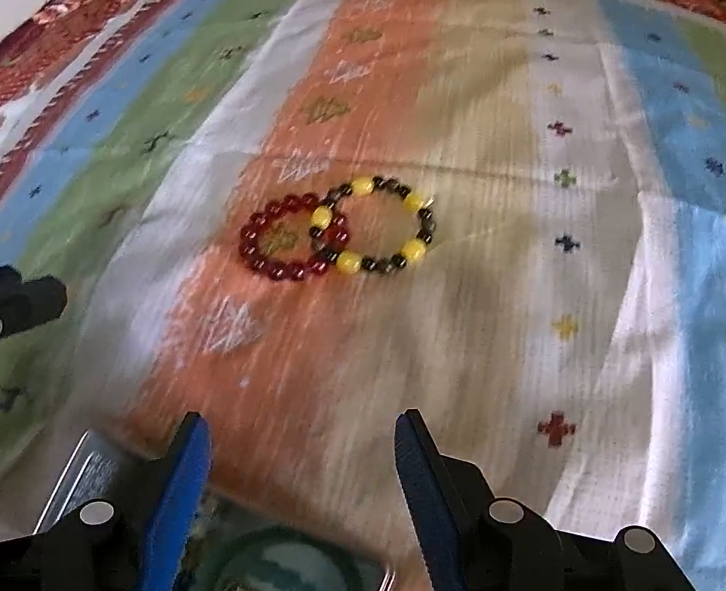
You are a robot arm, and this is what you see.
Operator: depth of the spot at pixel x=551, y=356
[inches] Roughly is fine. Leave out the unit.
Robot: 9
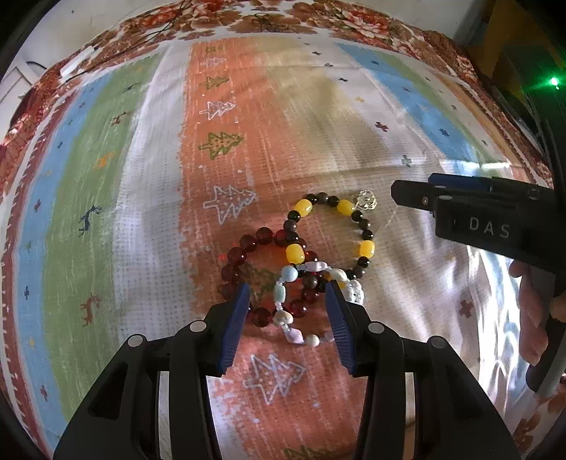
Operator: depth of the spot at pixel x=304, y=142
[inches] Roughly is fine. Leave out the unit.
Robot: 8
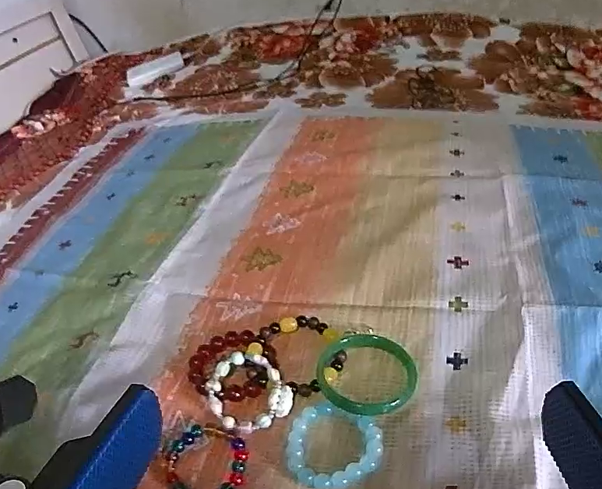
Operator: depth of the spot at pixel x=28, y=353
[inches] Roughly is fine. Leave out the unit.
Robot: 16
